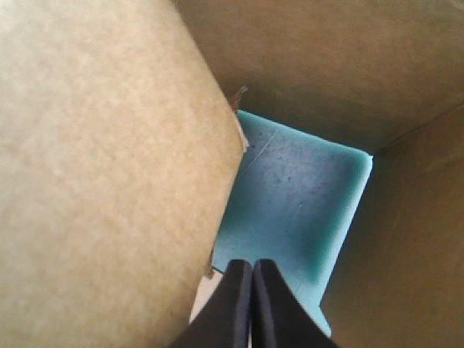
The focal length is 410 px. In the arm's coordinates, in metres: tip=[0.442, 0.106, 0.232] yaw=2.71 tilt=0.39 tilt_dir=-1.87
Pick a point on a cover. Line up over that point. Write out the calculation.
Cover: at (290, 200)
Going straight down, the gripper lands at: (260, 235)
Gap right in the image: about 0.020 m
Gap up in the image: about 0.024 m
Image right, in the arm's axes = (cos(yaw), sin(yaw)) = (cos(2.71), sin(2.71)) = (-0.908, 0.418)
Image up, in the arm's axes = (-sin(yaw), cos(yaw)) = (-0.418, -0.908)
Move = gap right * image right + gap up * image up = 0.020 * (-0.908, 0.418) + 0.024 * (-0.418, -0.908) = (-0.028, -0.013) m
New position = tip + move = (0.442, 0.106) + (-0.028, -0.013) = (0.414, 0.093) m
Length of the move = sqrt((-0.028)^2 + (-0.013)^2) = 0.031 m
Already lined up (within 0.02 m)? 0.031 >= 0.02, so no
